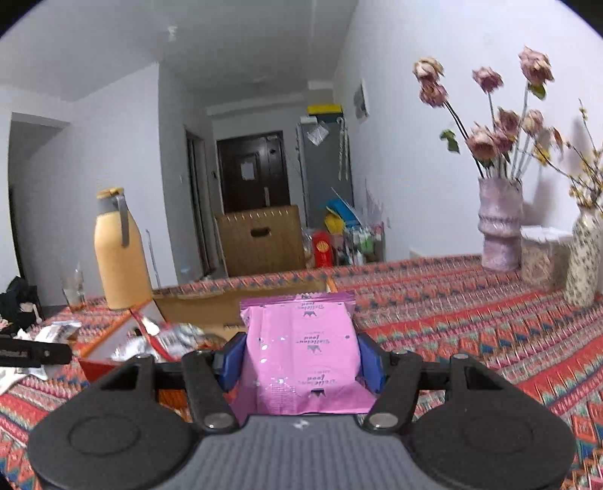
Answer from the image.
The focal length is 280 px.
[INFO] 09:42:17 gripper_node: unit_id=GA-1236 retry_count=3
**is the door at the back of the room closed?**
Yes, the dark door at the back is closed.

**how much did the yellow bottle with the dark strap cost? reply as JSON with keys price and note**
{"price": null, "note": "can't tell the price from the photo"}

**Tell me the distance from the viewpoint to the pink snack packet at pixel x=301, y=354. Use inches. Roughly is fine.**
5 inches

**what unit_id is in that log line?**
The unit_id is GA-1236.

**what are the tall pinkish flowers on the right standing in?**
They're standing in a light purple vase on the patterned cloth.

